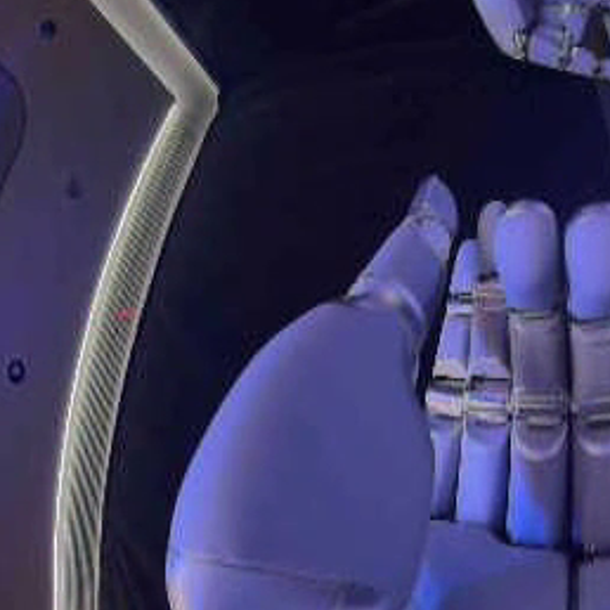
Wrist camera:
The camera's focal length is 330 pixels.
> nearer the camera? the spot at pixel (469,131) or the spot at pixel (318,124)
spot at pixel (469,131)
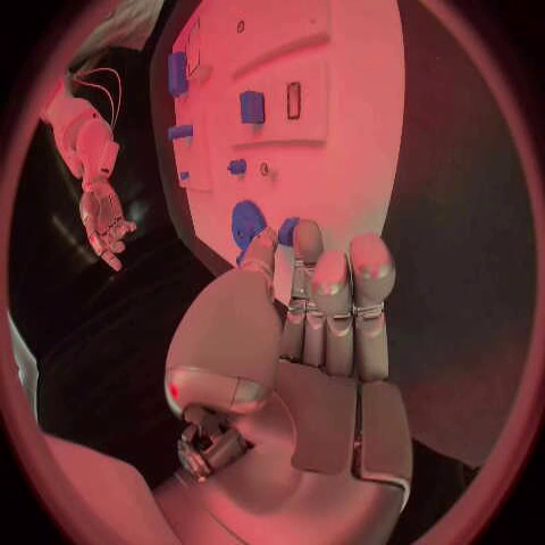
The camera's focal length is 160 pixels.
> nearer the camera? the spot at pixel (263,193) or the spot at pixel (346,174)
spot at pixel (346,174)
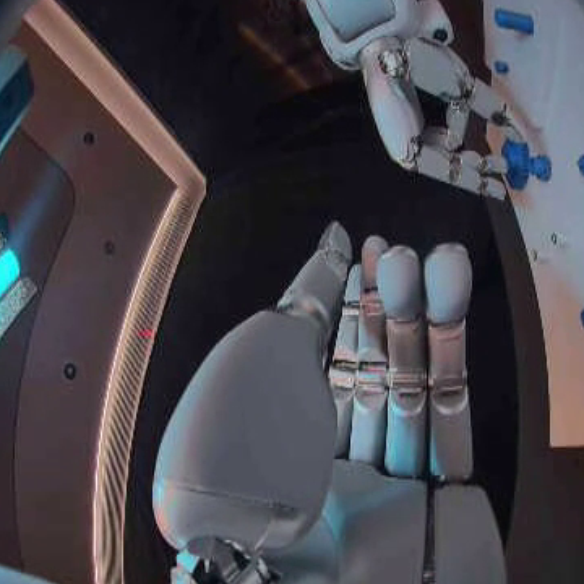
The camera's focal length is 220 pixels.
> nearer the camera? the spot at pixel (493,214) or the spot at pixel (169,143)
spot at pixel (493,214)
